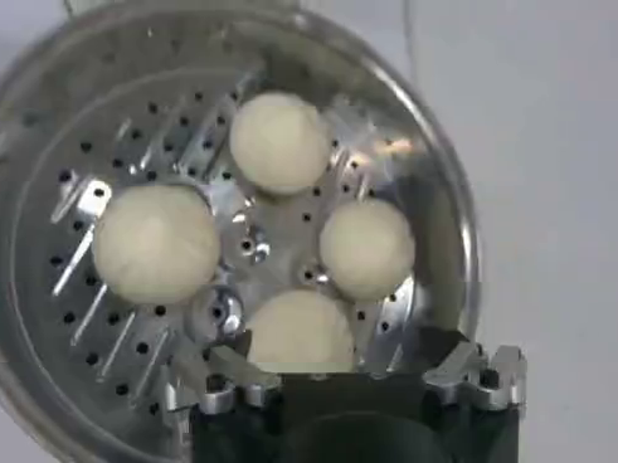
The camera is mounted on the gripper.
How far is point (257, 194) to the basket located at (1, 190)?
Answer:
15.4cm
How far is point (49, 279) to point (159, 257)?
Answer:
7.3cm
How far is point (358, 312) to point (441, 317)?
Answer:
6.5cm
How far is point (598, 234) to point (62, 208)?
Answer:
61.6cm
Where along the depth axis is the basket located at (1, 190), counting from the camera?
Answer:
22.6cm
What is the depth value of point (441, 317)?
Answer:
27.6cm
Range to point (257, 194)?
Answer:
30.9cm
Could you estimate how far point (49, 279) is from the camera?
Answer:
24.3cm
